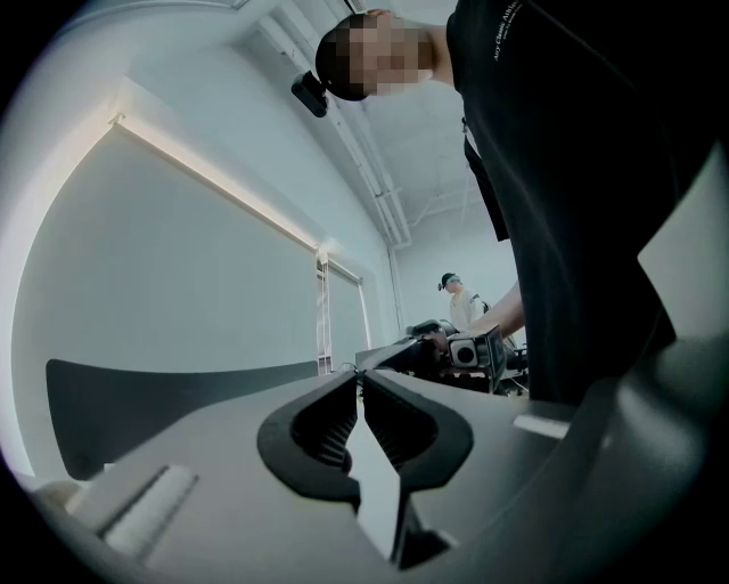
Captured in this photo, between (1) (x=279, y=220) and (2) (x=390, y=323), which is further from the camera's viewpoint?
(2) (x=390, y=323)

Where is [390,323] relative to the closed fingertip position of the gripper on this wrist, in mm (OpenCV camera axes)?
(276, 308, 1781)

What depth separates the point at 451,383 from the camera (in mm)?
189

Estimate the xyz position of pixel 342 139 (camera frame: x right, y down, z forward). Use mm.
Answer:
(-210, -1423, 1307)

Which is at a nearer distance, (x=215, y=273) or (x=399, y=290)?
(x=215, y=273)

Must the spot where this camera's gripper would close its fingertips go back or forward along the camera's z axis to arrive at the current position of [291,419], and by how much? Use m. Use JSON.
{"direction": "back", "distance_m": 0.051}

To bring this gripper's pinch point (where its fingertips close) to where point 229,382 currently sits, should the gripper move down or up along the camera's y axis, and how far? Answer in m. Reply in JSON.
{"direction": "down", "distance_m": 0.206}

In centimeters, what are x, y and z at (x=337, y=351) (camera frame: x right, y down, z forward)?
(-19.0, 43.0, 117.1)

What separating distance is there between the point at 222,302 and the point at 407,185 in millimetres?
2430

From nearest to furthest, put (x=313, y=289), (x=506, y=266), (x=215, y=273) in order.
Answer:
(x=215, y=273) → (x=313, y=289) → (x=506, y=266)

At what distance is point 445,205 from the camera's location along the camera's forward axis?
244.9cm

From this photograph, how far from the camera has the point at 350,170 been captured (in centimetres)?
164.9

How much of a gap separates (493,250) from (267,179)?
2.766 m

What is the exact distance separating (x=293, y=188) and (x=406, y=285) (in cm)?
195.4

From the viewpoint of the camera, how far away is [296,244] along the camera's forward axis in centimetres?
100.0

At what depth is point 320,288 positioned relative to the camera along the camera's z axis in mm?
1165

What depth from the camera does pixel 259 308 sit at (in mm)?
685

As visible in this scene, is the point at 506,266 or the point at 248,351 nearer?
the point at 248,351

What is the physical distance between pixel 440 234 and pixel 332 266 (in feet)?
6.256

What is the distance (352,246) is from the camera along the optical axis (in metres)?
1.403

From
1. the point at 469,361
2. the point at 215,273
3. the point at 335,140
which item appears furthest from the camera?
the point at 335,140

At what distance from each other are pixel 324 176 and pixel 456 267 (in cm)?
202.0

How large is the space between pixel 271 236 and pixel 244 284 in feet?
1.046

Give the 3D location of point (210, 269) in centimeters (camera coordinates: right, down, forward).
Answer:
(-57.4, -7.9, 51.3)

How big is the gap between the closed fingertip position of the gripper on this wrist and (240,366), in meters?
0.688

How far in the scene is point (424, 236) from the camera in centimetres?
251.5

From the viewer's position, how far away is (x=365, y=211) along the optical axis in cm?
199.9
